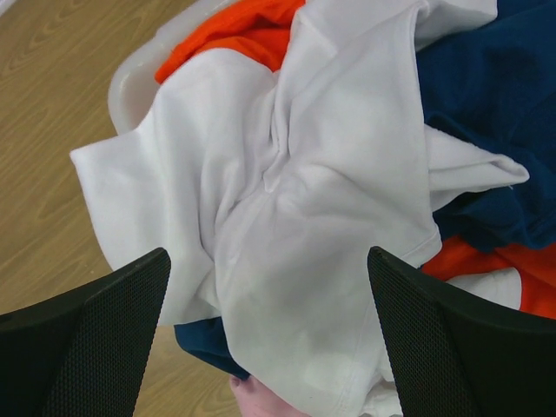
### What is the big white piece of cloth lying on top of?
Other pieces of cloth

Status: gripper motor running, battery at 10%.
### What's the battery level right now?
The battery is at 10%.

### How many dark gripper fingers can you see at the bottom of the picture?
There are two dark gripper fingers.

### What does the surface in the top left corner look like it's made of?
Wood, or something wood-like

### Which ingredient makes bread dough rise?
Yeast

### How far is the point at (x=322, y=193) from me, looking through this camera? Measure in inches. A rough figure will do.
About 7 inches.

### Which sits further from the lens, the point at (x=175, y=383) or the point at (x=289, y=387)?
The point at (x=175, y=383).

